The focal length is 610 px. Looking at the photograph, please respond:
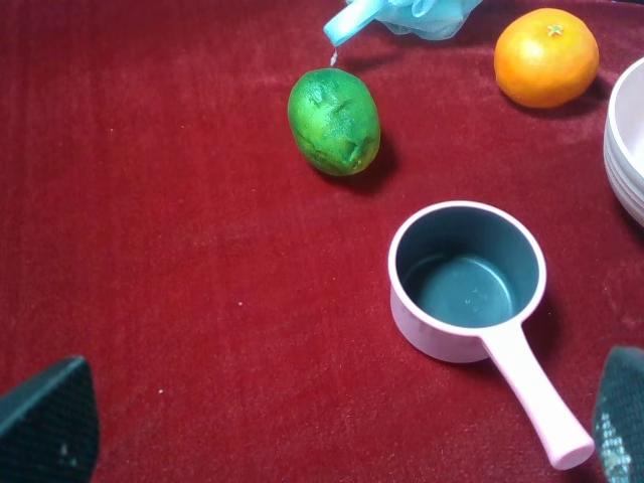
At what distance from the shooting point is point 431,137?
1.549 ft

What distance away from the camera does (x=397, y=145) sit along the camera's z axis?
470mm

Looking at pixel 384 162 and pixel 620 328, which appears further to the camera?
pixel 384 162

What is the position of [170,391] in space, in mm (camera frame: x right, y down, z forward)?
(-92, 94, 376)

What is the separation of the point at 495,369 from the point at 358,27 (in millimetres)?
281

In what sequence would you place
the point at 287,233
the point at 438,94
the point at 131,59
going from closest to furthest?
the point at 287,233, the point at 438,94, the point at 131,59

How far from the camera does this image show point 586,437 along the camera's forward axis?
281 millimetres

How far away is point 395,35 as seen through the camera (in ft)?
1.751

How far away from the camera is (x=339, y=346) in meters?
0.385

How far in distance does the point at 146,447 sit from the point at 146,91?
0.294 m

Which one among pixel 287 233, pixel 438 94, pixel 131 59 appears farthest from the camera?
pixel 131 59

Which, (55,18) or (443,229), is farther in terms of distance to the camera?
(55,18)

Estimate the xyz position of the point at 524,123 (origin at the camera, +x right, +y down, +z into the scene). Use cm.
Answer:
(15.7, -8.9, 47.5)

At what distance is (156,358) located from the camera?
0.388m

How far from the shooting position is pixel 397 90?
0.500 m

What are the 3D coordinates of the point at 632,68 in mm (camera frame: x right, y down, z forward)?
(198, -108, 393)

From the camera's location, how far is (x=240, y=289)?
411 millimetres

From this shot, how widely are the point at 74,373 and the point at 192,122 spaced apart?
0.409 metres

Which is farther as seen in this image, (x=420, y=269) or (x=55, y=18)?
(x=55, y=18)

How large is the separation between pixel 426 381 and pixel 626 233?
0.175 metres

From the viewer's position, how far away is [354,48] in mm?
528

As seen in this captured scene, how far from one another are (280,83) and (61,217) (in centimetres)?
20.3

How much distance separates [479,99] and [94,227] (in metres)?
0.311
